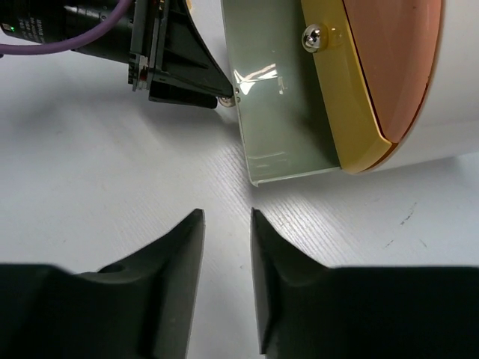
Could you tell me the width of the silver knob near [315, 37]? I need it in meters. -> 0.02 meters
